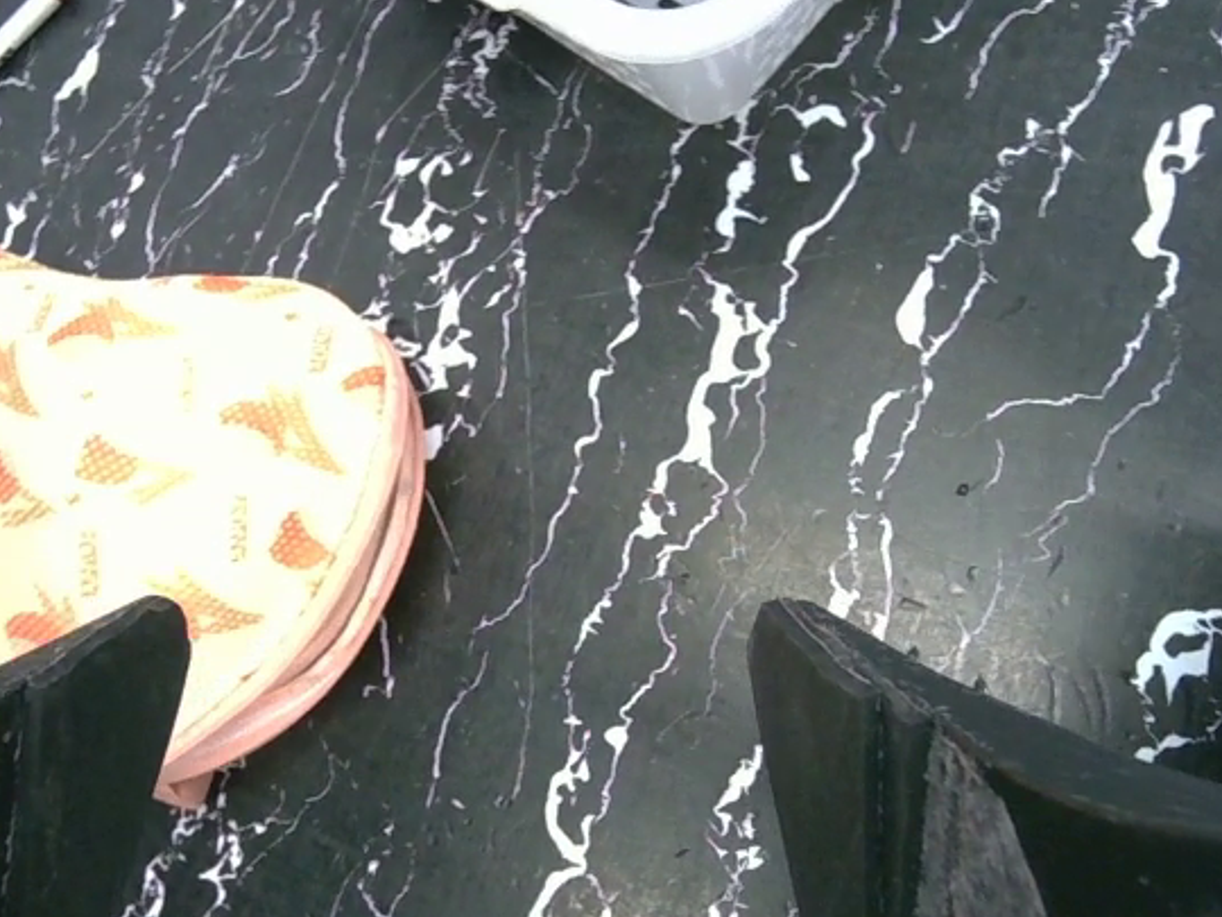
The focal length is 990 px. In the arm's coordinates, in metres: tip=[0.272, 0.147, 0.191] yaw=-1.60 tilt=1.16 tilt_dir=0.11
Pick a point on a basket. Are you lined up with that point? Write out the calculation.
Basket: pixel (689, 19)
Spot straight below the gripper: (652, 692)
Error right in the image ≈ 0.034 m
Error up in the image ≈ 0.153 m
Image right, in the arm's axes = (cos(yaw), sin(yaw)) = (cos(-1.60), sin(-1.60)) = (-0.029, -1.000)
Image up, in the arm's axes = (-sin(yaw), cos(yaw)) = (1.000, -0.029)
Move = error right × image right + error up × image up = 0.034 × (-0.029, -1.000) + 0.153 × (1.000, -0.029) = (0.152, -0.038) m
New position = tip + move = (0.272, 0.147) + (0.152, -0.038) = (0.424, 0.109) m
Length of the move = √(0.152² + (-0.038)²) = 0.157 m
Lined up (within 0.02 m)? 0.157 ≥ 0.02, so no
